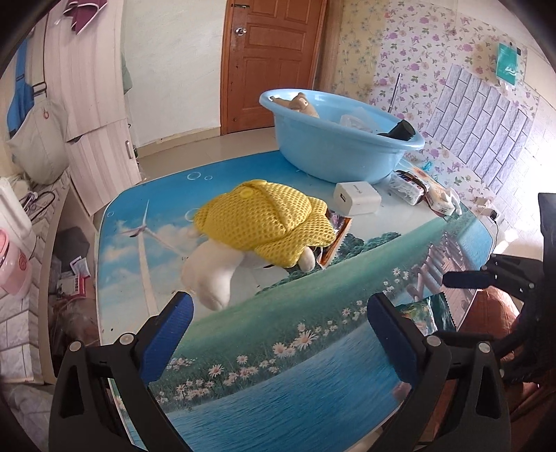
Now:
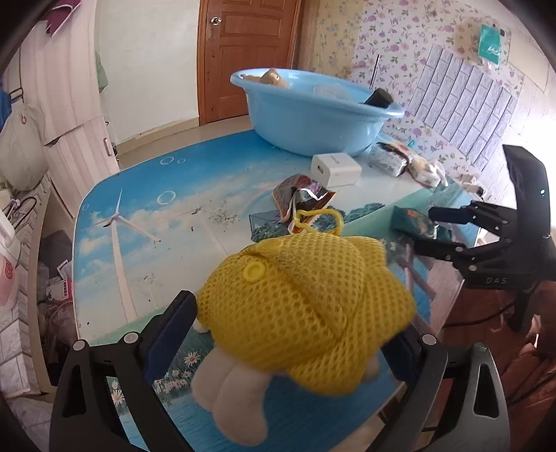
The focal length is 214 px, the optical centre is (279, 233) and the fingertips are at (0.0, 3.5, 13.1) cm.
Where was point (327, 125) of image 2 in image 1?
[351, 155]
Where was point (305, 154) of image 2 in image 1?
[329, 180]
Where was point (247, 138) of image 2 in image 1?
[272, 159]
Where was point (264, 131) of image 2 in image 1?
[290, 154]
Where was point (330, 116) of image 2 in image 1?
[355, 146]
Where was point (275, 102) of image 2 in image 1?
[303, 129]
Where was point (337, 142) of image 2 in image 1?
[360, 171]
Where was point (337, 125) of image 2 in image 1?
[360, 155]
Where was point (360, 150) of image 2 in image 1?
[380, 178]
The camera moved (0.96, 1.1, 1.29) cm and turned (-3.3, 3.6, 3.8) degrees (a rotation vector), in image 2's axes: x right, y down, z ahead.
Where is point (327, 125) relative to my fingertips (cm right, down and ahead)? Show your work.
Same point in image 1: (351, 155)
Lens distortion: too large to triangulate
Estimated depth ≈ 20.9 cm
Right of the camera ≈ 5.3 cm
Down from the camera ≈ -11.7 cm
Offset = (right, down, depth) - fingertips = (5.3, -11.7, 20.9) - (0.0, 3.5, 13.1) = (5.3, -15.2, 7.8) cm
Would the fingertips close on that exact spot? no
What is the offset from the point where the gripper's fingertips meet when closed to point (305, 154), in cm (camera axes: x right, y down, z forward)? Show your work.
Same point in image 1: (329, 180)
Lens distortion: too large to triangulate
Estimated depth ≈ 25.5 cm
Right of the camera ≈ 3.4 cm
Down from the camera ≈ -9.9 cm
Offset = (right, down, depth) - fingertips = (3.4, -9.9, 25.5) - (0.0, 3.5, 13.1) = (3.4, -13.4, 12.4) cm
Would the fingertips close on that exact spot? no
